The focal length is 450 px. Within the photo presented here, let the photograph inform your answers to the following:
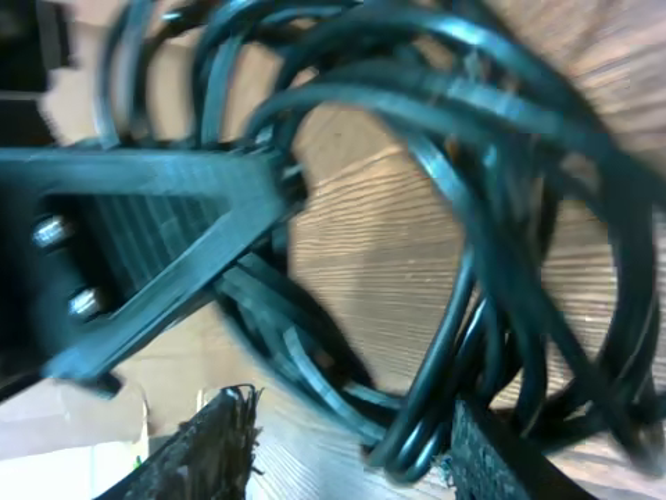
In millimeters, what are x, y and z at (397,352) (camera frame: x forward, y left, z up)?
(316, -46, -72)

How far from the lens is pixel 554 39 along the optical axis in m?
0.20

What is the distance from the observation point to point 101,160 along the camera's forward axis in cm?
11.3

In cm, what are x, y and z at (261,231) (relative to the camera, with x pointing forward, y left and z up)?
(11.0, 1.7, 0.5)

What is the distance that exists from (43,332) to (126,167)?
54mm

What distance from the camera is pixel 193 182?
111mm

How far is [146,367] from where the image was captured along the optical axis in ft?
2.87

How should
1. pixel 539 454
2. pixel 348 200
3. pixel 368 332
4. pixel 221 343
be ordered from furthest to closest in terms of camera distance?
pixel 221 343, pixel 348 200, pixel 368 332, pixel 539 454

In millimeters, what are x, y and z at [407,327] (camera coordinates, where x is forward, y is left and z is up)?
(305, -51, -52)

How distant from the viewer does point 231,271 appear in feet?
0.41

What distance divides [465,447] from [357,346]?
284 mm

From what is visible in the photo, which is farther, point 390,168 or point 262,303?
point 390,168

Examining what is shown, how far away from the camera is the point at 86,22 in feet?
2.77

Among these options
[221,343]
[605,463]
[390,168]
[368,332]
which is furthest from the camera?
[221,343]

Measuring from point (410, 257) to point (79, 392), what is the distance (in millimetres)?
762

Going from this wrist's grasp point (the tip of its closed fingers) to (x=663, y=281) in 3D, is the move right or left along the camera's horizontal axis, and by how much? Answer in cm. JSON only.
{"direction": "right", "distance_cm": 11.9}

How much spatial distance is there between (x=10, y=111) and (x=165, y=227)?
2.81 inches

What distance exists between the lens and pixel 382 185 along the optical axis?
33.3cm

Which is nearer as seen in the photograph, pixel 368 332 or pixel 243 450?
pixel 243 450

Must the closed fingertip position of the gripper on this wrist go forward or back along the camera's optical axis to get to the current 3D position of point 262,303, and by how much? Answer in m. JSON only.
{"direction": "forward", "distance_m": 0.030}

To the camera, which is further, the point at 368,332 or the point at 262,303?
the point at 368,332

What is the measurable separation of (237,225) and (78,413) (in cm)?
87.5

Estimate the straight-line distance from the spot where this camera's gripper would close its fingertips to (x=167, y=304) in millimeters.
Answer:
58

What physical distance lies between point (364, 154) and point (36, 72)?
24.0cm

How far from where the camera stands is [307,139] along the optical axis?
45.5 centimetres

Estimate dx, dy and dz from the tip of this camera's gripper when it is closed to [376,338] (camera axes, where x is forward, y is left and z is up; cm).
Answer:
(24.5, -2.8, -3.2)

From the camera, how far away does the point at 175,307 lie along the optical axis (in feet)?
0.39
